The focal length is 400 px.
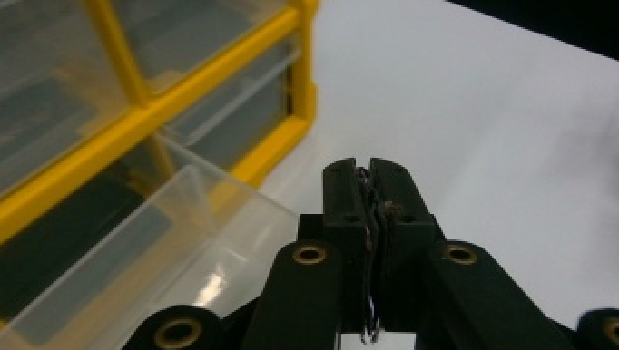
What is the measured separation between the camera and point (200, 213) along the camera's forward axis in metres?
0.236

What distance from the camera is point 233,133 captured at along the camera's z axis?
0.271m

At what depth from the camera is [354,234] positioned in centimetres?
8.1

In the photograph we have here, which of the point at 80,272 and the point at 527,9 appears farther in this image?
the point at 527,9

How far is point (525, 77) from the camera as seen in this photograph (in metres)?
0.406

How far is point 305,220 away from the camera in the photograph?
0.314 ft

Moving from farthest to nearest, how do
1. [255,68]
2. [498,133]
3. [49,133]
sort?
[498,133] → [255,68] → [49,133]

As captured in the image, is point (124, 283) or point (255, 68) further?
point (255, 68)

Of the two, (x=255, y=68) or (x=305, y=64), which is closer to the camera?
(x=255, y=68)

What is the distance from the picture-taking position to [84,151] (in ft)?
0.593

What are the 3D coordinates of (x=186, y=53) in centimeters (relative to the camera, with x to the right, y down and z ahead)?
(-6.3, -6.2, 20.4)

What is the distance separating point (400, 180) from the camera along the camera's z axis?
10.0cm

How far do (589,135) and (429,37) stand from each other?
19.5 cm

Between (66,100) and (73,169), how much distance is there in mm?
30

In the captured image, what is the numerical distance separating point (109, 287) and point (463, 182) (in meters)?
0.263

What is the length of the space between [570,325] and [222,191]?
0.240m

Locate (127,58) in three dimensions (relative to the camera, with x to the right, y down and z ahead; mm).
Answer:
(-79, -51, 175)

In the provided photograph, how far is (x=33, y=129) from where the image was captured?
16.1cm

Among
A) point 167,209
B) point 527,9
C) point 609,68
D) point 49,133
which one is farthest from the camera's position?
point 527,9

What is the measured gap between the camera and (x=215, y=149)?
0.260m

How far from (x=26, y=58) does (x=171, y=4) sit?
0.066 m

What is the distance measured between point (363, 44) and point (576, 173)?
0.246 m

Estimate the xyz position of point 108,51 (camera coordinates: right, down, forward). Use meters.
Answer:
(-0.085, -0.052, 0.170)
